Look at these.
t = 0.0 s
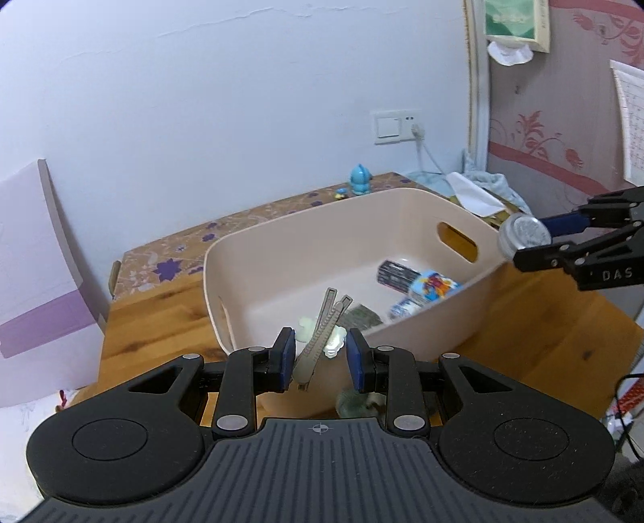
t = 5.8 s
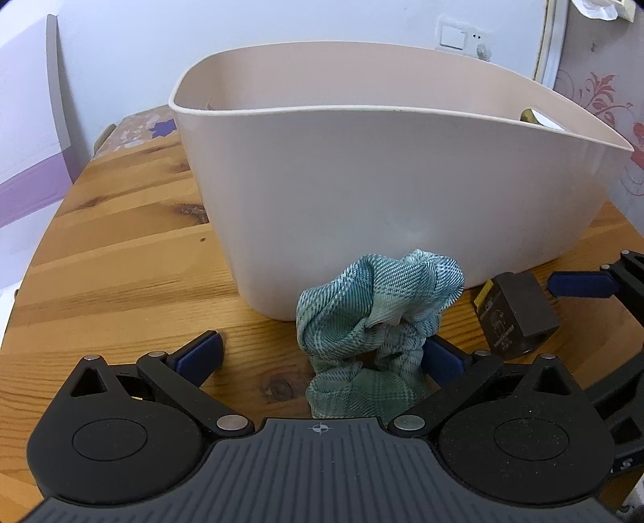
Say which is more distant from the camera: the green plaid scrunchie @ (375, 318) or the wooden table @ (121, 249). the wooden table
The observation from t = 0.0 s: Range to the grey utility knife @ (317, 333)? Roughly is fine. 15 cm
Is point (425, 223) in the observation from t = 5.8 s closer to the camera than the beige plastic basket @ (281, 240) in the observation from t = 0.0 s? yes
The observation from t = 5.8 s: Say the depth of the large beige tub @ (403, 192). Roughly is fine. 9 cm
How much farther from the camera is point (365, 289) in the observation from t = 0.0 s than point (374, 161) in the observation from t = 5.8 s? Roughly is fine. 33 cm
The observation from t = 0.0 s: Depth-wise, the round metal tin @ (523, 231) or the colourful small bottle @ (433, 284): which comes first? the round metal tin
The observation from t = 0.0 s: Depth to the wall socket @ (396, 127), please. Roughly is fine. 74 cm
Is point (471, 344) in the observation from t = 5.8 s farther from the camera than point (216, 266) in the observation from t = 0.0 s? no
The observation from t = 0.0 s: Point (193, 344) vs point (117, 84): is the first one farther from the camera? no
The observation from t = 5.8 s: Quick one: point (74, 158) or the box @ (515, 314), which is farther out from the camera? point (74, 158)
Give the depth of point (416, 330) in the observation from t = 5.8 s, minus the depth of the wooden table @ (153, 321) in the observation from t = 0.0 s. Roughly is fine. -29 cm
